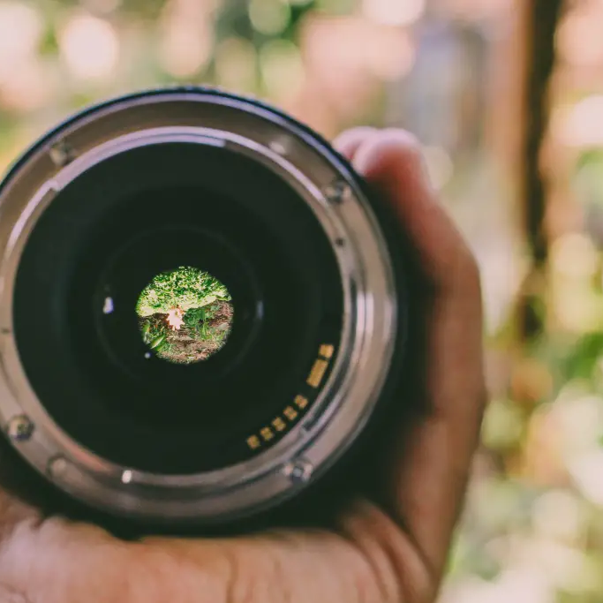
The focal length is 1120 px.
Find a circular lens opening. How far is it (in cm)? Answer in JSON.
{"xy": [151, 245], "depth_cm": 17.0}
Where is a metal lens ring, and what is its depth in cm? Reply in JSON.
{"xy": [348, 356], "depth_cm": 17.0}
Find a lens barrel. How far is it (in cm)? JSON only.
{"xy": [151, 229], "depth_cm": 17.1}
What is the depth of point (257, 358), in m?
0.172
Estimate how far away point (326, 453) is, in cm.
17.0
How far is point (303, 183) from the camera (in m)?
0.168
